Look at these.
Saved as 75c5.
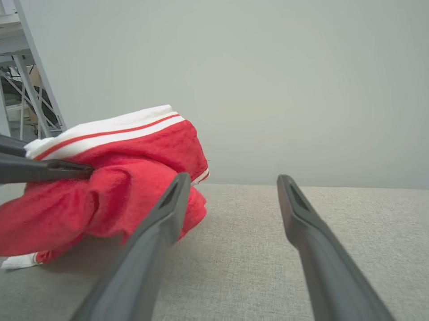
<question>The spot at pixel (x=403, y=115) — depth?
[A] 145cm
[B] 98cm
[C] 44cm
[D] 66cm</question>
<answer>[C]</answer>
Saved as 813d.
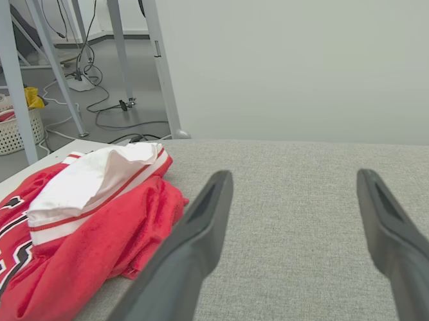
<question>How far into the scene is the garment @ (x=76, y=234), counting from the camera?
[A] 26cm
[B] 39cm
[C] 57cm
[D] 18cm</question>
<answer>[A]</answer>
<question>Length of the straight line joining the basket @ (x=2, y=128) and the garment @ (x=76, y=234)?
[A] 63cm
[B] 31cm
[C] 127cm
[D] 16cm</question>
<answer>[C]</answer>
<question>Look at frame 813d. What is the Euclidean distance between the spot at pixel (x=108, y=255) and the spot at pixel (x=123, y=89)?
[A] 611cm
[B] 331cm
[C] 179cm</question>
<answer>[C]</answer>
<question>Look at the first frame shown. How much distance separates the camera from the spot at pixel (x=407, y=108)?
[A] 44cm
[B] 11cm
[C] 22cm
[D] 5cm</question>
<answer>[A]</answer>
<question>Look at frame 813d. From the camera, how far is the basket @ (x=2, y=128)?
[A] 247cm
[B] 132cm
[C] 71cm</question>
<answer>[B]</answer>
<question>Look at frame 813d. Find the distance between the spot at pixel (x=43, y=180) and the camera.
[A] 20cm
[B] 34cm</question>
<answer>[B]</answer>
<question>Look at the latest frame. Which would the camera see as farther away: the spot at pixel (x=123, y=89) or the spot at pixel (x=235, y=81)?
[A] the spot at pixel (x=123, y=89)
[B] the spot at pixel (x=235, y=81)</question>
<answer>[A]</answer>
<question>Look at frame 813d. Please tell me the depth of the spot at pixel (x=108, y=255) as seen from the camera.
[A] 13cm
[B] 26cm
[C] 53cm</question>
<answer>[B]</answer>
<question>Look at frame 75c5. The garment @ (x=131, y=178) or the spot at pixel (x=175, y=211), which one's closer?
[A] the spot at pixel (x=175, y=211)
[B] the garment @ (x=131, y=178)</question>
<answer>[A]</answer>
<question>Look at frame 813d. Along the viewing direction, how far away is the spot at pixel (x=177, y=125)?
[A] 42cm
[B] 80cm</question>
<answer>[B]</answer>
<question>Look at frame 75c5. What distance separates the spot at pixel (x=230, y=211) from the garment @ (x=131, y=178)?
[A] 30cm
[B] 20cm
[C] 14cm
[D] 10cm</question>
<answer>[B]</answer>
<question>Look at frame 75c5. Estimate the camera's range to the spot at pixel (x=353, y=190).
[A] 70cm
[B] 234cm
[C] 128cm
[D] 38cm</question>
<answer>[D]</answer>
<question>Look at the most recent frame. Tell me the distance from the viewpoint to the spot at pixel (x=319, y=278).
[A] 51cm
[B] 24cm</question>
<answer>[B]</answer>
